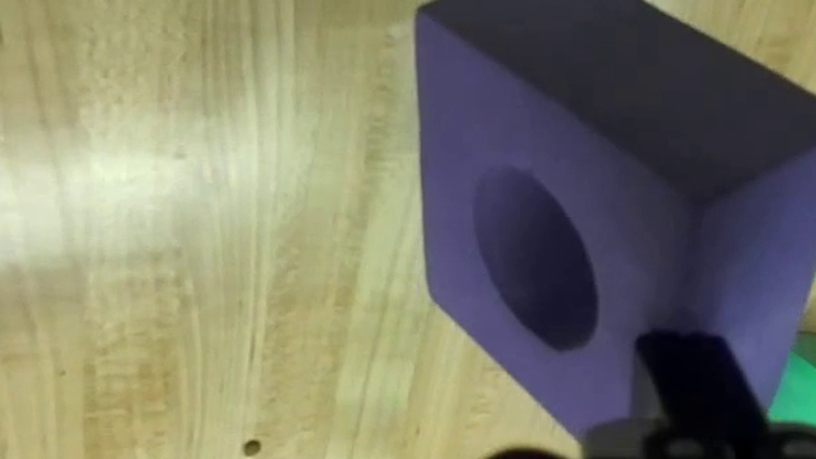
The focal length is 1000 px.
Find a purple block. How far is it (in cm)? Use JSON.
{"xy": [636, 163], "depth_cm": 15.4}
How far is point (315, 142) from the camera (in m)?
0.276
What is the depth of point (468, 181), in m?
0.201
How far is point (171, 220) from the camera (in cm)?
27.4
